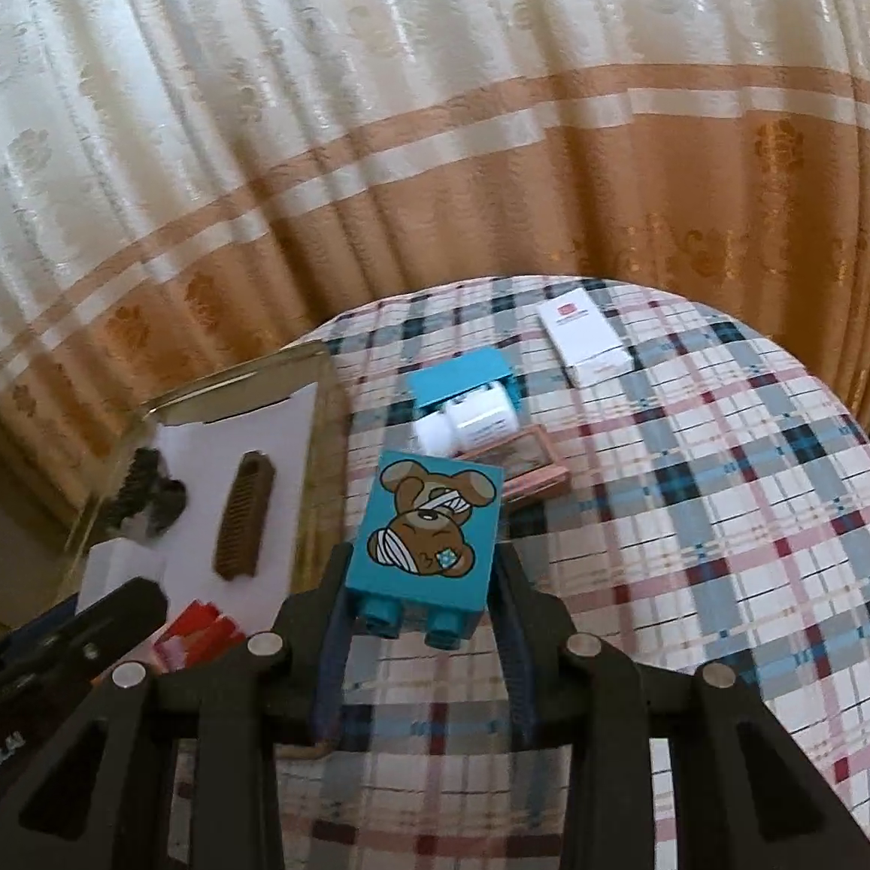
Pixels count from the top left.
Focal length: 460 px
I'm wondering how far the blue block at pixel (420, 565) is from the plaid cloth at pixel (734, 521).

17.3 cm

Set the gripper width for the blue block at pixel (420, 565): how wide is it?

3.1 cm

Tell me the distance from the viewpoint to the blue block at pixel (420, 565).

9.9 cm

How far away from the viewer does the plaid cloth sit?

18.3 cm

